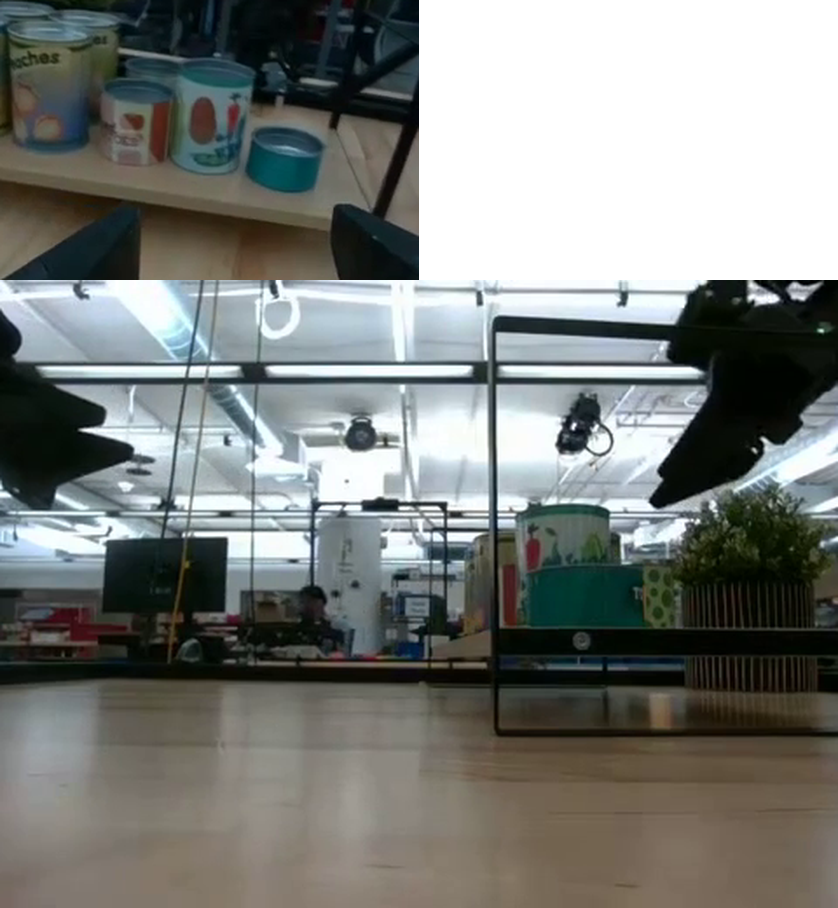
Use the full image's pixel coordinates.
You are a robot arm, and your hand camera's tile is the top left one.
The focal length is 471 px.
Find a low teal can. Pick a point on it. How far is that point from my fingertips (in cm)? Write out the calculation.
Where the fingertips would meet: pixel (247, 230), depth ≈ 11.0 cm
Low teal can: pixel (286, 159), depth ≈ 37.7 cm
Ahead = object depth - fingertip depth = 37.7 - 11.0 = 26.7 cm
Right of the fingertips ≈ 5.6 cm
Down from the fingertips ≈ -1.1 cm
Distance = √(ahead² + right² + down²) = √(26.7² + 5.6² + (-1.1)²) = 27.3 cm
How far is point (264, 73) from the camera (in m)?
0.75
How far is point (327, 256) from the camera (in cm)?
39.0
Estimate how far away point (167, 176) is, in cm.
38.7
